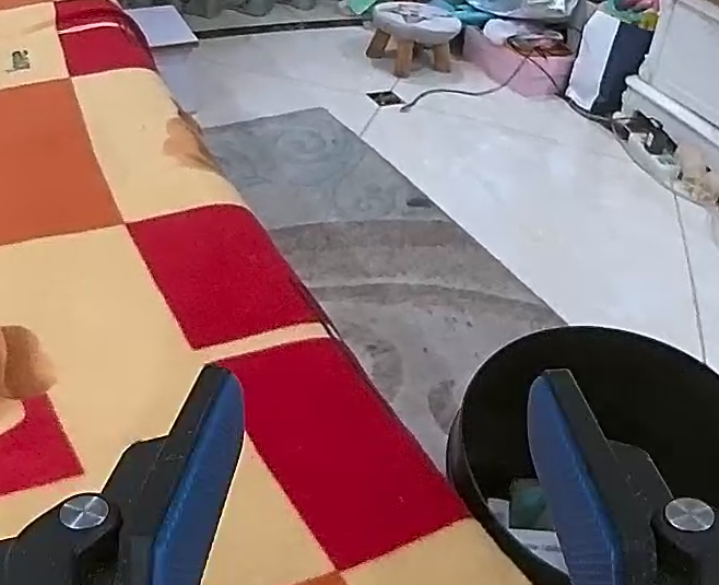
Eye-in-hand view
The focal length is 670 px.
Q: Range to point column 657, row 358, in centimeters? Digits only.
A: 41.8
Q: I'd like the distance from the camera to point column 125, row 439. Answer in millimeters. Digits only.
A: 304
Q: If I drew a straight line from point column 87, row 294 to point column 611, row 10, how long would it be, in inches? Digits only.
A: 73.0
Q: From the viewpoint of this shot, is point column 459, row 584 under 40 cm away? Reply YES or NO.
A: YES
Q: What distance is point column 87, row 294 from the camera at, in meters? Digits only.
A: 0.374
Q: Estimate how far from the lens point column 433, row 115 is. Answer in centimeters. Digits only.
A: 172.7
